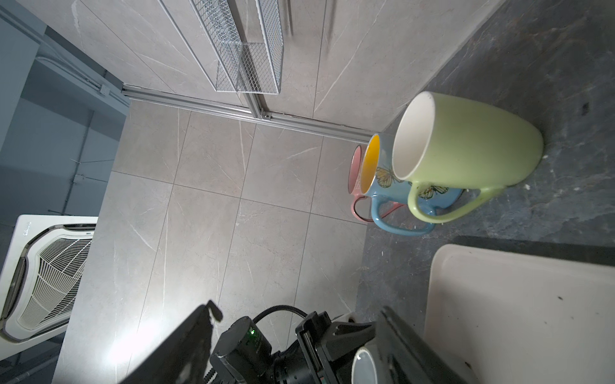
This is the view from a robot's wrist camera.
Operator: If the gripper's fingertips are the origin and the axes are the camera's (x right, y down, z forward), what are the handle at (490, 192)'s coordinates in centimetres?
Robot: (19.5, -5.0, 11.8)
